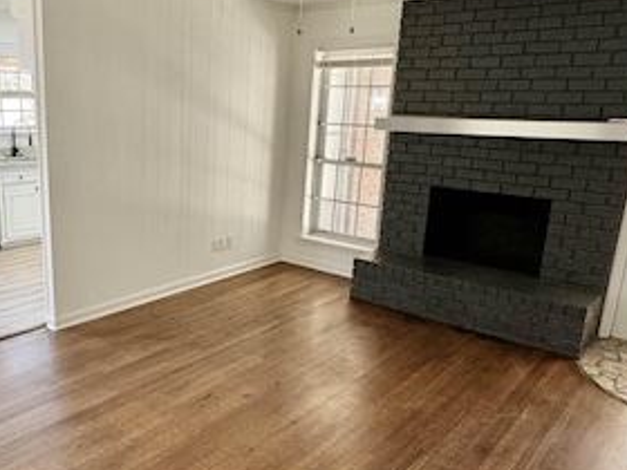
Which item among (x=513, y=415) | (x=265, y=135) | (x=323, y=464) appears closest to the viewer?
(x=323, y=464)

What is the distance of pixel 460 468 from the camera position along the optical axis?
8.99 ft

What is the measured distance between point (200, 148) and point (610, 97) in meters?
2.85

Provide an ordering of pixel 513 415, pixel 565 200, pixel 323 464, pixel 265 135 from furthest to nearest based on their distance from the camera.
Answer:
pixel 265 135 → pixel 565 200 → pixel 513 415 → pixel 323 464

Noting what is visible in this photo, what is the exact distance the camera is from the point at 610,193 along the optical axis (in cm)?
429

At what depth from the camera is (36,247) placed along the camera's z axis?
5689mm

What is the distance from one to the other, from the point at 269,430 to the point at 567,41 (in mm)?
3236

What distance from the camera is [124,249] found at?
420cm

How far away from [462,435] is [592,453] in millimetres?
564

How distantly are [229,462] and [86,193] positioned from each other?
2201 millimetres

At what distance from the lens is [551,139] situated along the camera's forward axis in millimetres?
4373

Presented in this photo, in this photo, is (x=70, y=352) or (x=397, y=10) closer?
(x=70, y=352)

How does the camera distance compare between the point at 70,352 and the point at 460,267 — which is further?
the point at 460,267

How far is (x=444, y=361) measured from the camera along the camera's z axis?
384cm

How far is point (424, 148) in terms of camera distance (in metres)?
4.87

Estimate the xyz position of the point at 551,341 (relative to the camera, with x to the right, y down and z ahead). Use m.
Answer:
(1.45, 0.70, 4.09)

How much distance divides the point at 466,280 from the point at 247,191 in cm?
209

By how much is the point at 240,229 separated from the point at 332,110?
4.57 ft

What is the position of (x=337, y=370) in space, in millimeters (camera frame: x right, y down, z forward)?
(94, 831, 3566)

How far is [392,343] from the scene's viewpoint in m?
4.05

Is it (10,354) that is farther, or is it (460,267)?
(460,267)

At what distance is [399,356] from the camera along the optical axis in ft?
12.6

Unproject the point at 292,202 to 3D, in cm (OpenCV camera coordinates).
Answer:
(-29, -31, 577)
